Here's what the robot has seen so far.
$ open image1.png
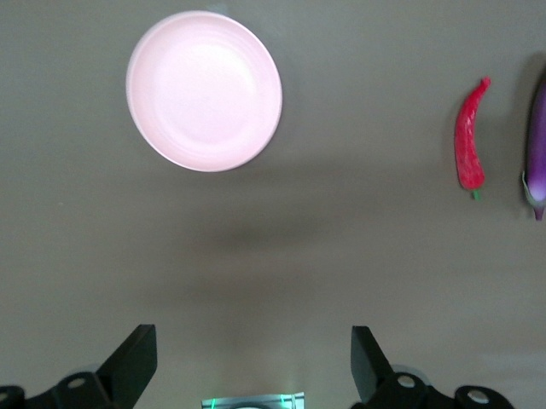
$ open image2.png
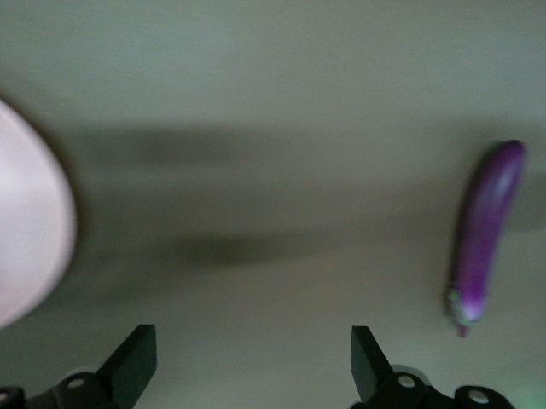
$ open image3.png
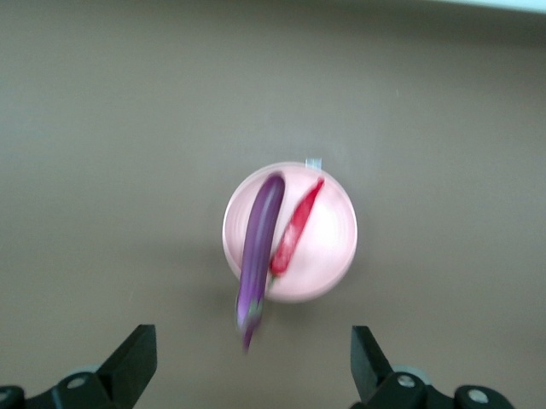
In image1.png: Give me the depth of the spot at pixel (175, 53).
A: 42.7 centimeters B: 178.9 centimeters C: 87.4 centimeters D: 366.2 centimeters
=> A
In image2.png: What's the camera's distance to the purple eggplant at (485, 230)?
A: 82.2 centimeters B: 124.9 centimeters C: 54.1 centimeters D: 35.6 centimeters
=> D
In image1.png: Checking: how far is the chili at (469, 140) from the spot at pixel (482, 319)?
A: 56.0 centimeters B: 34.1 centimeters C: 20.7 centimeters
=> B
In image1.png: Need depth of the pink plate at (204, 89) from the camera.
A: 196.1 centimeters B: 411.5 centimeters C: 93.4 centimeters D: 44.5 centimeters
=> D
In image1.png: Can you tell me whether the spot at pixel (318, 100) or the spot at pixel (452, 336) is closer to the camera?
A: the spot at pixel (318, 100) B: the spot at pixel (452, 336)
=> A
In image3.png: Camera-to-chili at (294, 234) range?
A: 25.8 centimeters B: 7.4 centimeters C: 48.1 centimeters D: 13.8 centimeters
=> C
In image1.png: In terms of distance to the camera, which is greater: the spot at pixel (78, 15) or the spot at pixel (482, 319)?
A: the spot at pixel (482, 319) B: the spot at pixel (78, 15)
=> A
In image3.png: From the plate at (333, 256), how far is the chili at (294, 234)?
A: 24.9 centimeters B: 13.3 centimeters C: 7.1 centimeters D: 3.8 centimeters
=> C
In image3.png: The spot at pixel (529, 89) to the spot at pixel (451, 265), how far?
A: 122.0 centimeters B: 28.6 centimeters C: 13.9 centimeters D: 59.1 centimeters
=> B
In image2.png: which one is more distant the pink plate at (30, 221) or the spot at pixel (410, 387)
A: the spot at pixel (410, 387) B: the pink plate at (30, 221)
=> B
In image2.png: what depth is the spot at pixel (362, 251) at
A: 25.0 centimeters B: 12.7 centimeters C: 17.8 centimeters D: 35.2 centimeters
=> D
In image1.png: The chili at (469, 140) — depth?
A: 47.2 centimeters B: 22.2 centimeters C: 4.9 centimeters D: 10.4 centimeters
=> A
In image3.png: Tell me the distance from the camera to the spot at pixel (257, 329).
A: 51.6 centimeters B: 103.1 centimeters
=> A
